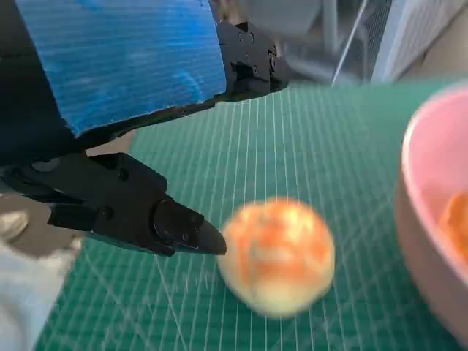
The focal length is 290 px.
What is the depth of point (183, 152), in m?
0.314
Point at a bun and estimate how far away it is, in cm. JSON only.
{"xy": [276, 254], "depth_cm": 16.8}
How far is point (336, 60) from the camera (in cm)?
130.3
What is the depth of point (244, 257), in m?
0.176
